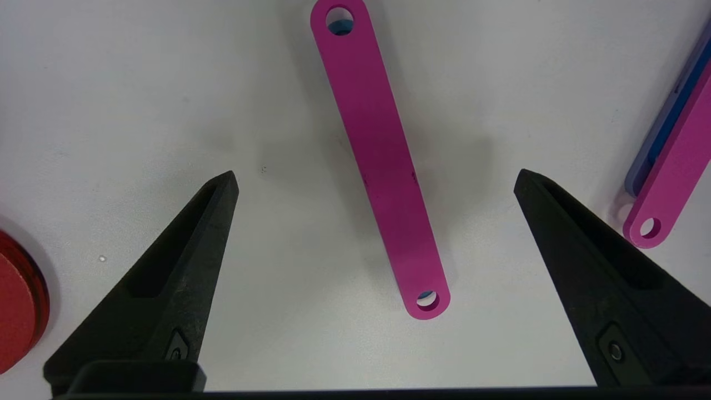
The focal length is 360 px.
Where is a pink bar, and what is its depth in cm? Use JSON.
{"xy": [351, 59], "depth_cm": 12.2}
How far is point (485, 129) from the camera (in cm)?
14.5
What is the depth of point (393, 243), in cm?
14.1
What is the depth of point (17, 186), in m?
0.13
